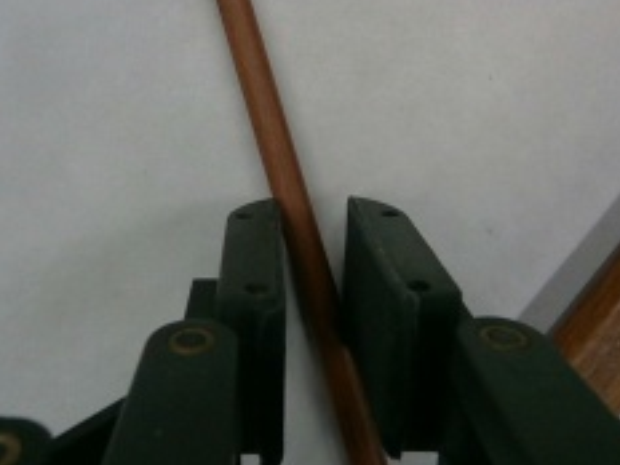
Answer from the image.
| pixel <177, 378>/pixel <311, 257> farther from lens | Pixel <311, 257>. |
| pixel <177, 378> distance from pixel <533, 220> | 0.079 m. |
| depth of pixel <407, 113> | 0.110 m. |
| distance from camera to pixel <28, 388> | 0.105 m. |
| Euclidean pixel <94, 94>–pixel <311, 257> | 0.050 m. |
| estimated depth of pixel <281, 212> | 0.108 m. |
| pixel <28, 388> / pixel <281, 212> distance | 0.058 m. |
